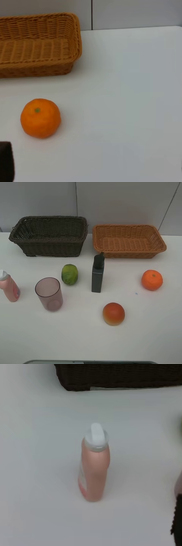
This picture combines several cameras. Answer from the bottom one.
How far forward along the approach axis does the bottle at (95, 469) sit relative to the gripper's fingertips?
19.8 centimetres or so.

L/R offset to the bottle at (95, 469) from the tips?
Estimate: 2.9 centimetres to the right.

